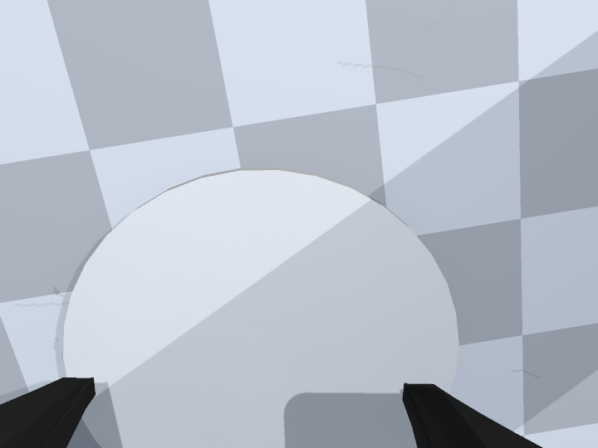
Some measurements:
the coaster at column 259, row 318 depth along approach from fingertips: 0.7cm.
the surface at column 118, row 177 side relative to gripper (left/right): Left.
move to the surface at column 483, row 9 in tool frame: Right by 5.3cm, then up by 8.7cm, then forward by 1.2cm.
